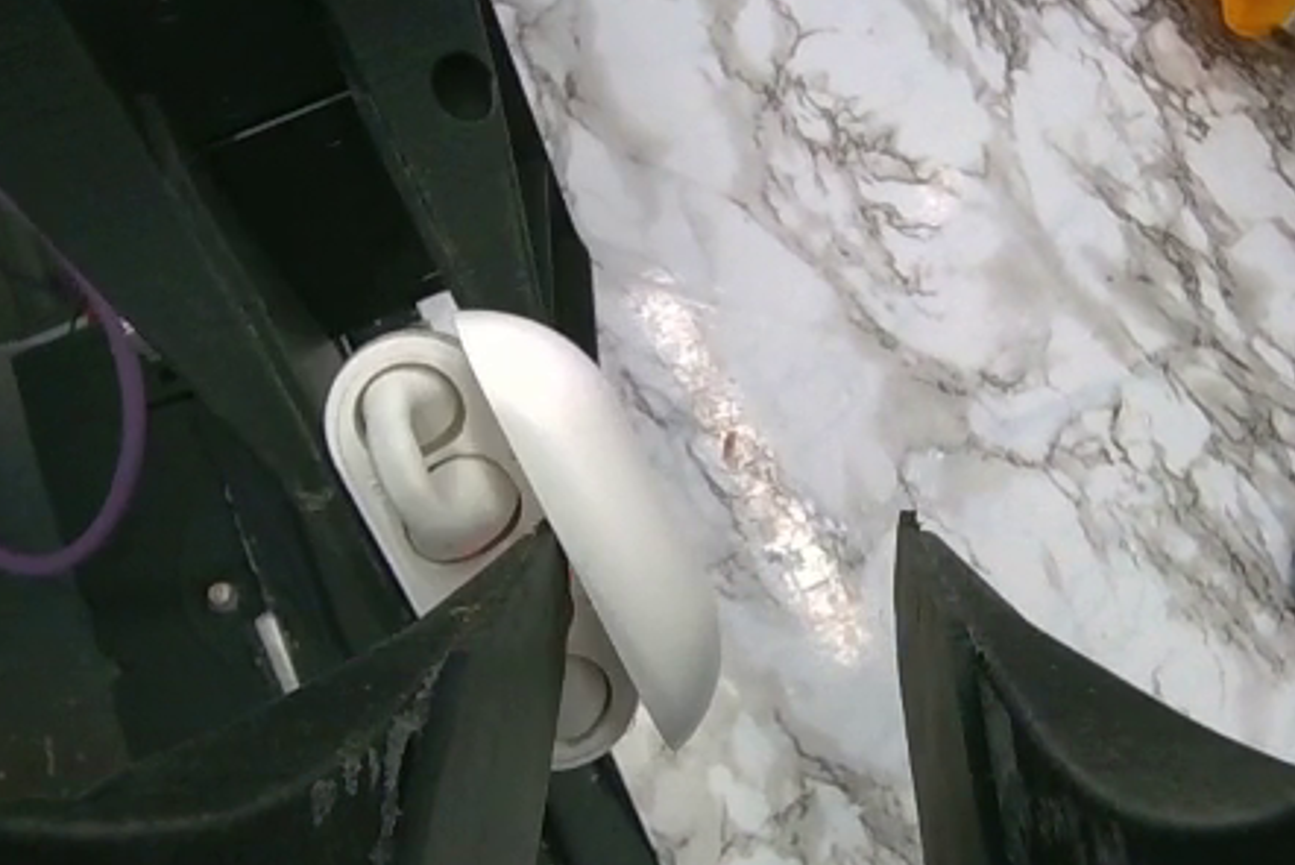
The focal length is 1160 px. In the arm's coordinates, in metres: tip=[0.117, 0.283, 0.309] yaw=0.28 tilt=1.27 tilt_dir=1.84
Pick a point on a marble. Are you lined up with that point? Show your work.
Marble: pixel (997, 250)
Going straight down, the gripper lands at: (725, 775)
Gap right in the image ≈ 0.116 m
Gap up in the image ≈ 0.218 m
Image right, in the arm's axes = (cos(yaw), sin(yaw)) = (cos(0.28), sin(0.28)) = (0.961, 0.276)
Image up, in the arm's axes = (-sin(yaw), cos(yaw)) = (-0.276, 0.961)
Move = gap right · image right + gap up · image up = 0.116 · (0.961, 0.276) + 0.218 · (-0.276, 0.961) = (0.051, 0.242) m
Target = tip + move = (0.117, 0.283) + (0.051, 0.242) = (0.168, 0.525) m
Length of the move = √(0.051² + 0.242²) = 0.247 m
Lined up (within 0.02 m)? 0.247 ≥ 0.02, so no
